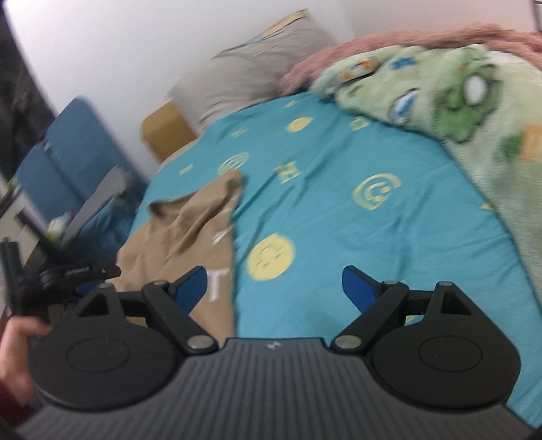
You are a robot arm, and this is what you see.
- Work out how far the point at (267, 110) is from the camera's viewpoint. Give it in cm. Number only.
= 80.2
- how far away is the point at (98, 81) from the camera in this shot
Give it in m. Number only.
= 0.874
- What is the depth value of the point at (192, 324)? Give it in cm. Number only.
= 6.5
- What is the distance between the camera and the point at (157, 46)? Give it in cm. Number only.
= 85.8
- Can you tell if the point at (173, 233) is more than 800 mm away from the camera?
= nope
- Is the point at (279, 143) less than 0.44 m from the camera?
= nope
